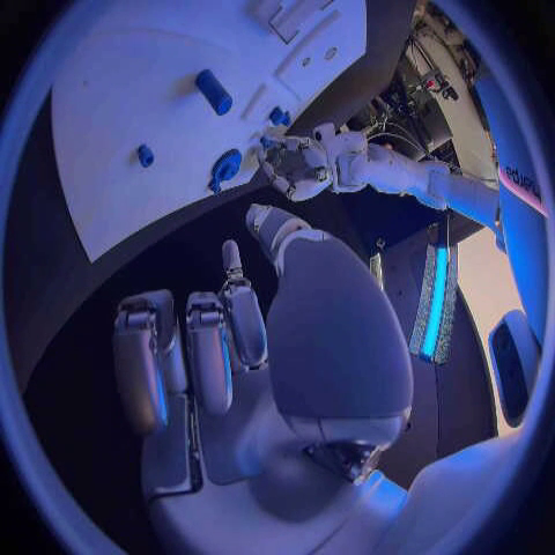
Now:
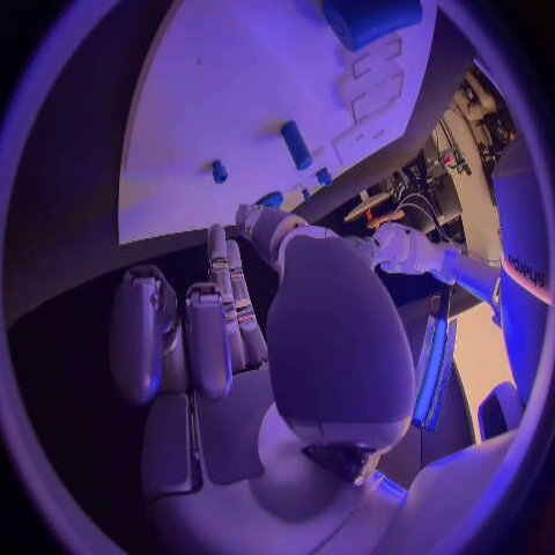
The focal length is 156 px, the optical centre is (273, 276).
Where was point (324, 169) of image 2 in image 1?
[276, 108]
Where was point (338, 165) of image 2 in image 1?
[293, 100]
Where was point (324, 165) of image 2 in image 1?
[275, 104]
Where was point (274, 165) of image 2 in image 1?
[213, 124]
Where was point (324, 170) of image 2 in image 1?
[276, 109]
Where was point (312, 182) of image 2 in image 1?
[267, 126]
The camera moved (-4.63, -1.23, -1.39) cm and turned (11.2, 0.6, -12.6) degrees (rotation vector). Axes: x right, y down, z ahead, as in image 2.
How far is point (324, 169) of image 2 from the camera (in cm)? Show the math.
Match in image 1: (276, 108)
Lens distortion: too large to triangulate
Depth by eye ≈ 24.6 cm
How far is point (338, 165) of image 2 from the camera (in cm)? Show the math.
Match in image 1: (293, 100)
Lens distortion: too large to triangulate
Depth by eye ≈ 27.0 cm
